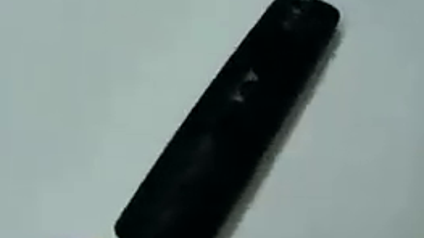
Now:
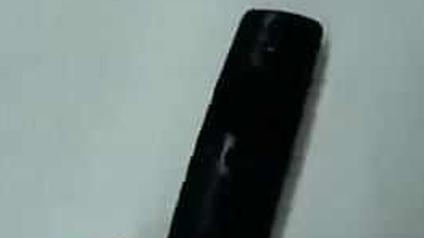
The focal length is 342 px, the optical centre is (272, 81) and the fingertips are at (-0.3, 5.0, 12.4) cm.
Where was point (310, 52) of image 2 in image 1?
[325, 28]
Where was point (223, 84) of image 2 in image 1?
[242, 50]
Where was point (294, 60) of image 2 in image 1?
[310, 30]
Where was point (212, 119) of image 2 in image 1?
[221, 80]
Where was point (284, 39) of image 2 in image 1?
[308, 17]
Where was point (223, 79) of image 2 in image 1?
[242, 47]
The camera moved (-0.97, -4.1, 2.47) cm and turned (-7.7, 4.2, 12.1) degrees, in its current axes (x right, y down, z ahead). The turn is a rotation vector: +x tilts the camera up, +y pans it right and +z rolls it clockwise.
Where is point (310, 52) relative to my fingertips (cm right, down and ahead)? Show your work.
Same point in image 1: (325, 28)
Lens distortion: small
Without the rotation = (325, 28) rotated by (7.7, -4.2, -12.1) degrees = (284, -27)
Disparity in y = -27 - 52 = -79 px
Pixels from centre = -27 - 81 = -108 px
Depth = (focal length × move down - pixels from centre × move ahead) / disparity = (342 × (-4.1) - (-108) × 2.47) / (-79) = (-1402.2 - (-266.76)) / (-79) = -1135.44 / (-79) = 14.4 cm
Right of the camera = (x - centre x) × depth / focal length = (310 - 272) × 14.4 / 342 = 1.6 cm
Down from the camera = (y - centre y) × depth / focal length = (52 - 81) × 14.4 / 342 = -1.2 cm
From the fingertips = (right, down, depth) - fingertips = (1.6, -1.2, 14.4) - (-0.3, 5.0, 12.4) = (1.9, -6.2, 2.0) cm
Would closing now pinch that exact spot? no
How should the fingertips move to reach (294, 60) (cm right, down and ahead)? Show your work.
Same point in image 1: (310, 30)
Lens distortion: small
Without the rotation = (310, 30) rotated by (7.7, -4.2, -12.1) degrees = (269, -22)
Disparity in y = -22 - 60 = -82 px
Pixels from centre = -22 - 81 = -103 px
Depth = (focal length × move down - pixels from centre × move ahead) / disparity = (342 × (-4.1) - (-103) × 2.47) / (-82) = (-1402.2 - (-254.41)) / (-82) = -1147.79 / (-82) = 14.0 cm
Right of the camera = (x - centre x) × depth / focal length = (294 - 272) × 14.0 / 342 = 0.9 cm
Down from the camera = (y - centre y) × depth / focal length = (60 - 81) × 14.0 / 342 = -0.9 cm
From the fingertips = (right, down, depth) - fingertips = (0.9, -0.9, 14.0) - (-0.3, 5.0, 12.4) = (1.2, -5.9, 1.6) cm
Would closing now pinch that exact spot? no
